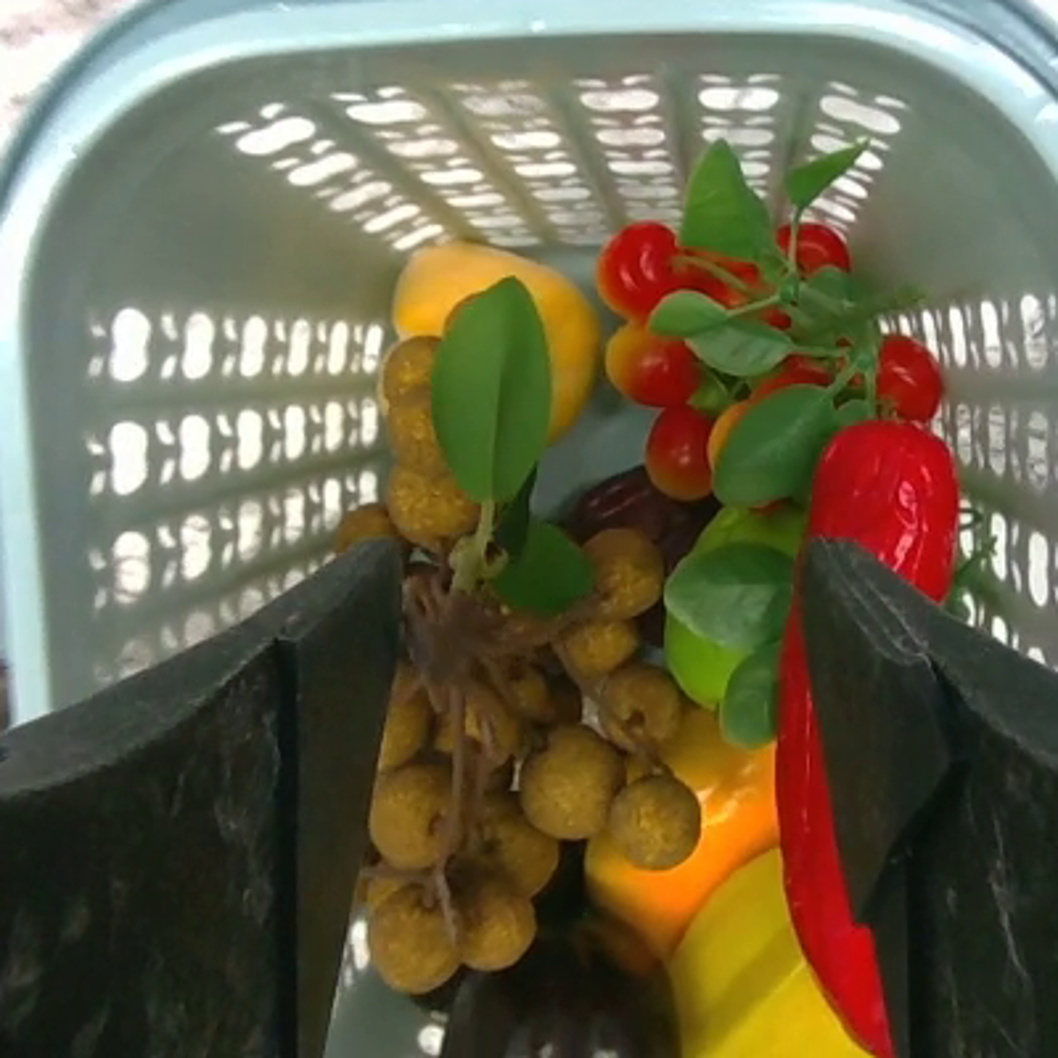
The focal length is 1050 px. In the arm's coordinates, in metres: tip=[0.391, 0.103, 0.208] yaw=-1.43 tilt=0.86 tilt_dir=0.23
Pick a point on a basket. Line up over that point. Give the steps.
Basket: pixel (215, 194)
Spot straight below the gripper: (666, 488)
Error right in the image ≈ -0.084 m
Error up in the image ≈ 0.064 m
Image right, in the arm's axes = (cos(yaw), sin(yaw)) = (cos(-1.43), sin(-1.43)) = (0.140, -0.990)
Image up, in the arm's axes = (-sin(yaw), cos(yaw)) = (0.990, 0.140)
Move = error right * image right + error up * image up = -0.084 * (0.140, -0.990) + 0.064 * (0.990, 0.140) = (0.052, 0.092) m
Target = tip + move = (0.391, 0.103) + (0.052, 0.092) = (0.443, 0.195) m
Length of the move = sqrt(0.052^2 + 0.092^2) = 0.106 m
Already lined up (within 0.02 m)? 0.106 >= 0.02, so no
